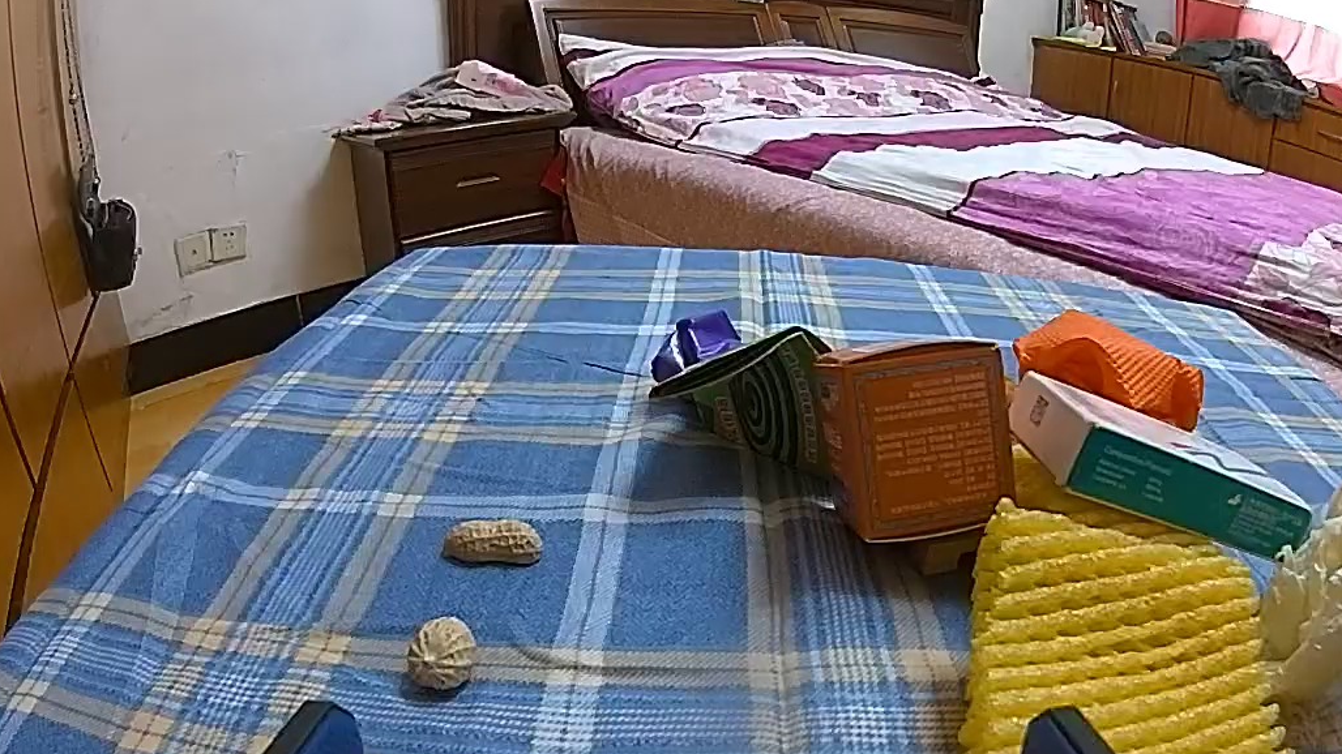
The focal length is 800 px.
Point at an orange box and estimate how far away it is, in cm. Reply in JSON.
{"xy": [913, 415], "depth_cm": 20.0}
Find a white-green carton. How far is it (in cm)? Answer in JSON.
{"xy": [1115, 457], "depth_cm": 18.1}
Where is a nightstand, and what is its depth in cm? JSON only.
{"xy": [434, 185], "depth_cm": 155.3}
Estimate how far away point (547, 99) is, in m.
1.679
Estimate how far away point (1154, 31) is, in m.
2.796
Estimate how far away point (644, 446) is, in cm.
27.7
